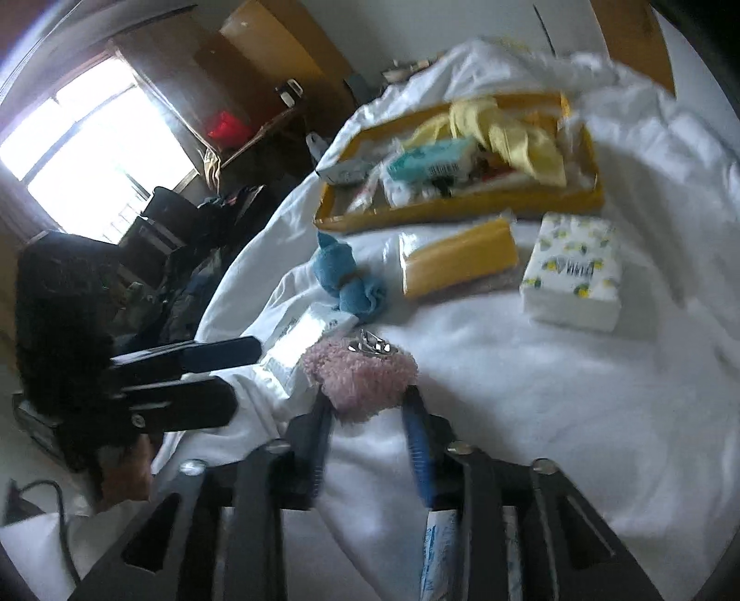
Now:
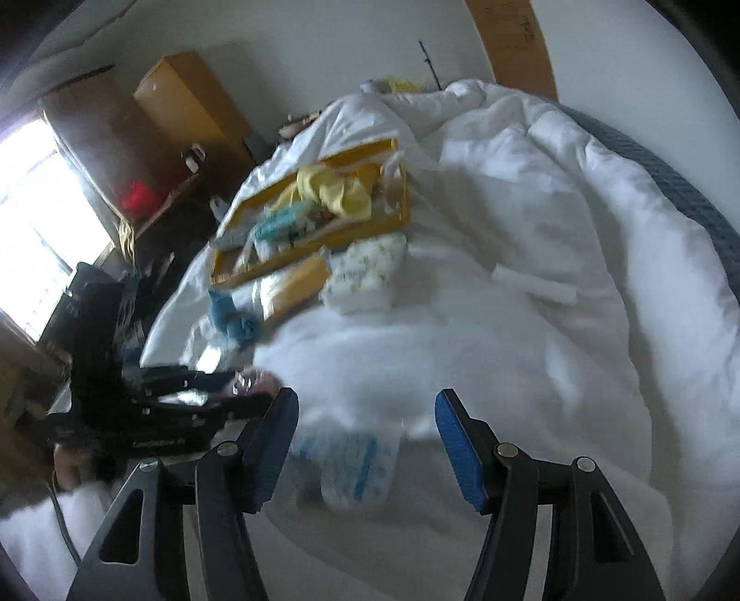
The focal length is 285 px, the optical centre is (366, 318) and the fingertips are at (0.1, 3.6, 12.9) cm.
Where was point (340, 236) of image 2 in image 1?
[513, 198]
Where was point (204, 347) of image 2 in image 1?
[300, 308]
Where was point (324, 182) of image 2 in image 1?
[497, 122]
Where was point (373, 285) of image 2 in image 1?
[605, 295]
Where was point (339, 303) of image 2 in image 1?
[546, 305]
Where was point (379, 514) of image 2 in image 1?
out of view
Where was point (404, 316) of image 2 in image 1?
[624, 353]
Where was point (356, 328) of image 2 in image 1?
[557, 349]
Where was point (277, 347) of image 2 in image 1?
[427, 343]
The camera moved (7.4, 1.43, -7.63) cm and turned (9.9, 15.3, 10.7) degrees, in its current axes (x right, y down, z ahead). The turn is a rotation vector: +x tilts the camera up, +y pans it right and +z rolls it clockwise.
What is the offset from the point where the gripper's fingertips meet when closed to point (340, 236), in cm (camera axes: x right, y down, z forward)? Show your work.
In image 1: (513, 198)
Lens distortion: too large to triangulate
Depth by eye ≈ 28.5 cm
Right of the camera ≈ -2.7 cm
Down from the camera ≈ -8.5 cm
Offset = (right, down, depth) - fingertips = (-2.7, -8.5, 28.5) - (0.1, 3.6, 12.9) = (-2.8, -12.1, 15.6) cm
Between the fingers? no
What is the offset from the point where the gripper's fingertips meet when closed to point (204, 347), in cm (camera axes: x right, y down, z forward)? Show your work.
In image 1: (300, 308)
Lens distortion: too large to triangulate
Depth by eye ≈ 29.5 cm
Right of the camera ≈ -19.0 cm
Down from the camera ≈ 3.4 cm
Offset = (right, down, depth) - fingertips = (-19.0, 3.4, 29.5) - (0.1, 3.6, 12.9) = (-19.1, -0.2, 16.6) cm
Between the fingers? no
